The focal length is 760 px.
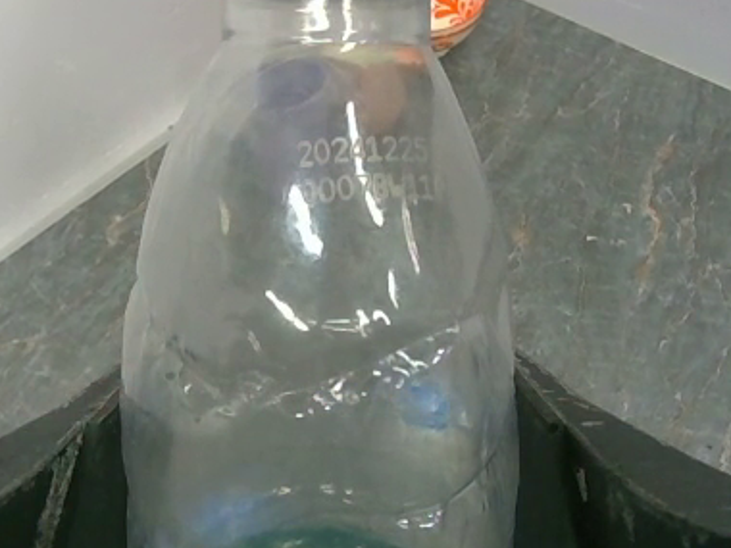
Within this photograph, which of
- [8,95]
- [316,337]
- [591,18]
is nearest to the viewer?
[316,337]

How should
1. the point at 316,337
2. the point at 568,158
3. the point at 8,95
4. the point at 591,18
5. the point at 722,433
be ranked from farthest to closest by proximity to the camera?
the point at 591,18, the point at 568,158, the point at 8,95, the point at 722,433, the point at 316,337

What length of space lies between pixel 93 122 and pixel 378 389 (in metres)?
0.69

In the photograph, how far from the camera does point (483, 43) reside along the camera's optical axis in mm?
788

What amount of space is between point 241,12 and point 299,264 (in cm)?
3.1

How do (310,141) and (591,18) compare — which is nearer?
(310,141)

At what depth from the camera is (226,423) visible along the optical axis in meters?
0.09

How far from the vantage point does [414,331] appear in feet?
0.29

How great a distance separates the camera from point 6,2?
0.58m

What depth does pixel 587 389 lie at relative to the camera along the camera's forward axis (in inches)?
21.68

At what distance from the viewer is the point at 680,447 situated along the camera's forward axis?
520 mm

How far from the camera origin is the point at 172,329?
0.09 meters

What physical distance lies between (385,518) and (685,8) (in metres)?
0.79

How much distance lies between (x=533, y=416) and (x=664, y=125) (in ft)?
2.15

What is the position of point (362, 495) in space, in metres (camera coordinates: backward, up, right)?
(-0.088, -0.026, 0.000)

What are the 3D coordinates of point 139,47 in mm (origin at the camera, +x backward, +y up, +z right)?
(-698, 214, -213)

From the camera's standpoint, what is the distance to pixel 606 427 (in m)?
0.10

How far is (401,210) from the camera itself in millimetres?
90

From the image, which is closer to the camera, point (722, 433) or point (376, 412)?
point (376, 412)

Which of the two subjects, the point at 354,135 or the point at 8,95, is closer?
the point at 354,135

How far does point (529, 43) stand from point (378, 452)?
2.493ft

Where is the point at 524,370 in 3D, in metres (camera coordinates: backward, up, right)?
(-0.129, -0.016, 0.027)

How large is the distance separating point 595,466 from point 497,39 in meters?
0.76
